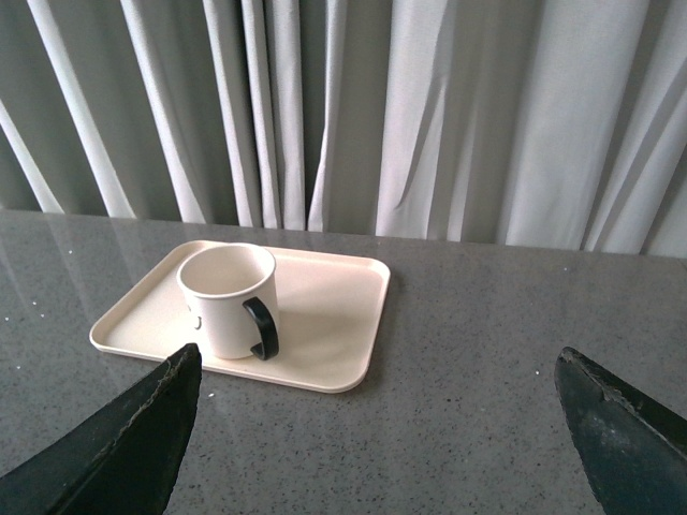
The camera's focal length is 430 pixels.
**Estimate depth: the spot at pixel [453, 489]. [centimeters]**
Roughly 31.6 centimeters.

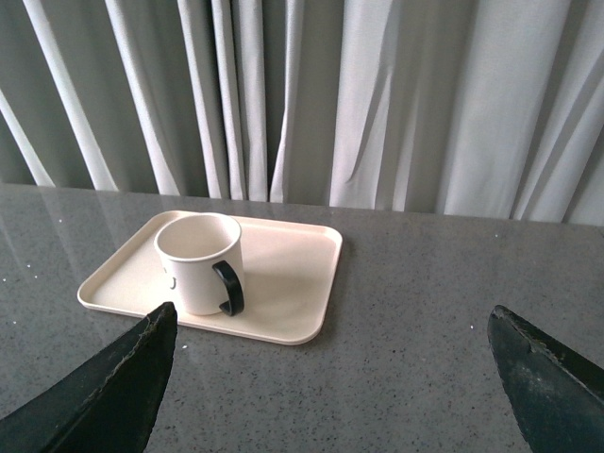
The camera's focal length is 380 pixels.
**Estimate depth: the spot at pixel [87, 109]. [centimeters]**
Roughly 61.9 centimeters.

